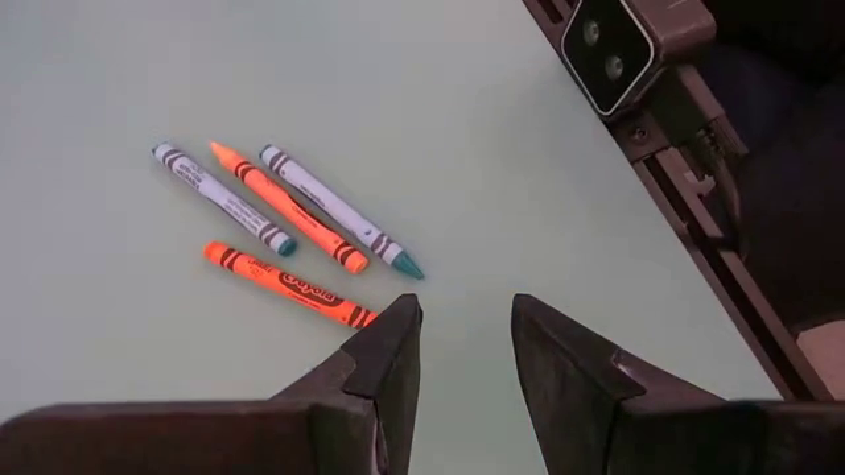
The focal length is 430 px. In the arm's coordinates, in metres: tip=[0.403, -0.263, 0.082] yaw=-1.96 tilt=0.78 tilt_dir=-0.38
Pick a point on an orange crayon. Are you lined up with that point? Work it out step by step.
Orange crayon: pixel (259, 184)
Going straight down, the gripper lands at: (454, 359)
Offset right in the image ≈ -0.085 m
Offset up in the image ≈ 0.073 m
Image right, in the arm's axes = (cos(yaw), sin(yaw)) = (cos(-1.96), sin(-1.96)) = (-0.379, -0.925)
Image up, in the arm's axes = (-sin(yaw), cos(yaw)) = (0.925, -0.379)
Move = offset right · image right + offset up · image up = -0.085 · (-0.379, -0.925) + 0.073 · (0.925, -0.379) = (0.100, 0.051) m
New position = tip + move = (0.403, -0.263) + (0.100, 0.051) = (0.503, -0.212) m
Distance to move = √(0.100² + 0.051²) = 0.112 m
Lined up (within 0.02 m)? 0.112 ≥ 0.02, so no
